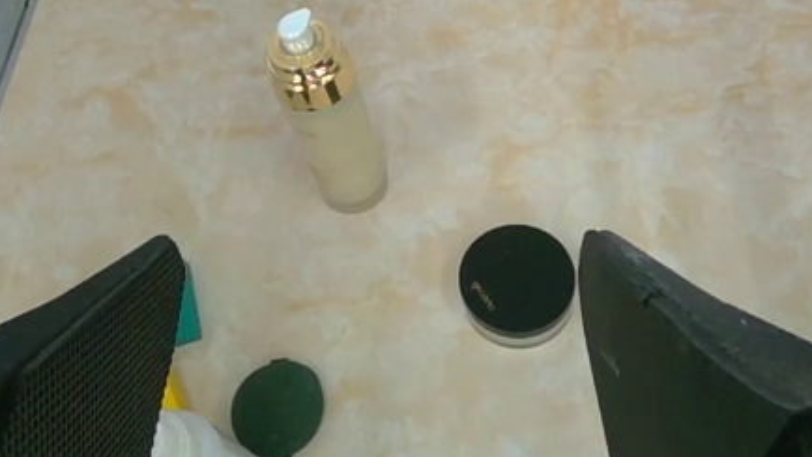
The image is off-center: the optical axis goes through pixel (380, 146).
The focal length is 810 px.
Input: how far is the dark green round disc from the camera along each axis (x right, y down, z forward)? give three numbers in cm.
Output: -5.6, 14.3, 43.5
Input: How would the fingertips need to move, in cm along the camera axes x right, y down, z forward, to reach the gold-capped bottle? Give x, y, z.
Output: -3.4, -5.9, 23.8
Input: Write the position of the black round compact relative to the camera as x, y, z, in cm, using the axes x right, y down, z forward.
Output: 7.4, 6.8, 43.4
